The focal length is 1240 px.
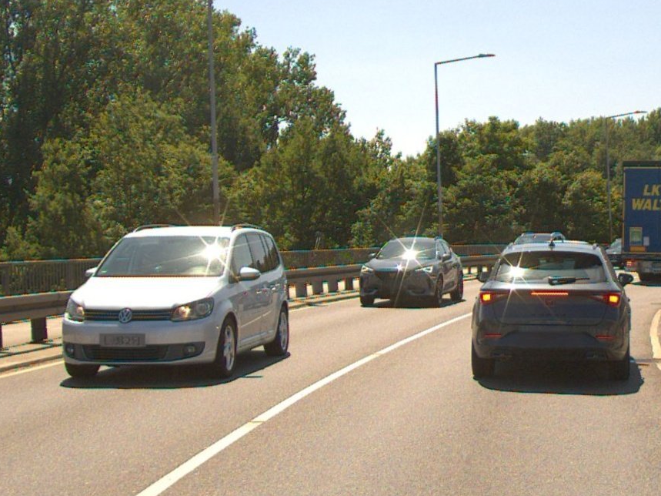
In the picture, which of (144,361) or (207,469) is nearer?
(207,469)

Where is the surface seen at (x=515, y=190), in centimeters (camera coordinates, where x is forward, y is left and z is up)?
(7565, -1133, 334)

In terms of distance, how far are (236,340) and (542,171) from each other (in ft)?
206

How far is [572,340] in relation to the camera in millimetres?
12347

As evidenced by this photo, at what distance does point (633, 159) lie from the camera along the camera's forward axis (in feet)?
135

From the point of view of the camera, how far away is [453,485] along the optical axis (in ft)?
25.2

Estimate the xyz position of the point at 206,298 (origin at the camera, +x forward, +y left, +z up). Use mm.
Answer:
(13846, 1345, -527)

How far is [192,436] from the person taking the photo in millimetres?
9741

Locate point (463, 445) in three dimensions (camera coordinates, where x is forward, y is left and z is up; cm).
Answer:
(913, -98, -139)

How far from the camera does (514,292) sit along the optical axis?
12454 mm

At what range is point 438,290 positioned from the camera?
92.4 ft

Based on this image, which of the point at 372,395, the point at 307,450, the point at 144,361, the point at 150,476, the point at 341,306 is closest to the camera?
the point at 150,476

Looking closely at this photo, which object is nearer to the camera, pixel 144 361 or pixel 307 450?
pixel 307 450

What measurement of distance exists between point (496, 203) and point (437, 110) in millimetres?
22202

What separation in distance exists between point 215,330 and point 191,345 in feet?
0.97

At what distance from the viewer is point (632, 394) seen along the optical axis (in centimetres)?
1193

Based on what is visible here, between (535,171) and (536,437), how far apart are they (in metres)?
66.6

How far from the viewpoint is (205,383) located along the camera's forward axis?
13.3 meters

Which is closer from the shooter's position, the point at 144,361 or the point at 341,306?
the point at 144,361

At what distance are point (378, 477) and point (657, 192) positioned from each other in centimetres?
3519

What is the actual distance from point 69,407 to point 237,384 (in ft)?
6.70

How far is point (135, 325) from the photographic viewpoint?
44.8ft

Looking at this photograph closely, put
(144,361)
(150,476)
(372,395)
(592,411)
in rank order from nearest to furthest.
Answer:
(150,476) → (592,411) → (372,395) → (144,361)
